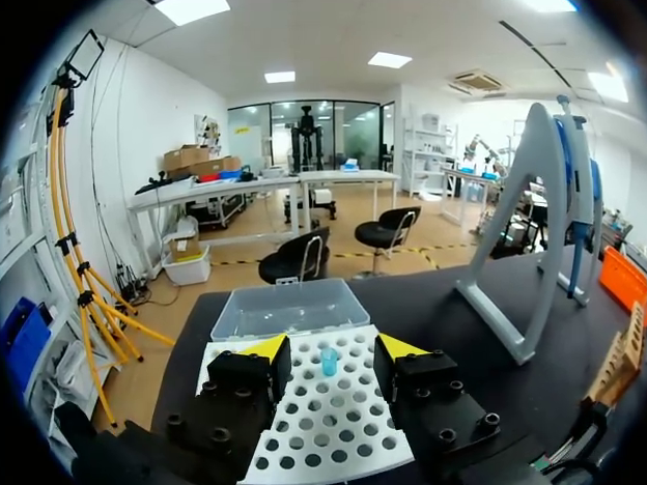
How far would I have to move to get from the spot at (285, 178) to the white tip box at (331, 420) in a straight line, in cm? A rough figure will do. About 156cm
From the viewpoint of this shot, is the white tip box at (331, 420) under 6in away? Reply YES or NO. YES
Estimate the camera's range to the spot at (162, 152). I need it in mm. About 2148mm
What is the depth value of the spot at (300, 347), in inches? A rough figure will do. About 6in
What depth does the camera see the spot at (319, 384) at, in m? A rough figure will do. About 0.11m
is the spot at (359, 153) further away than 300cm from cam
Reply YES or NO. YES
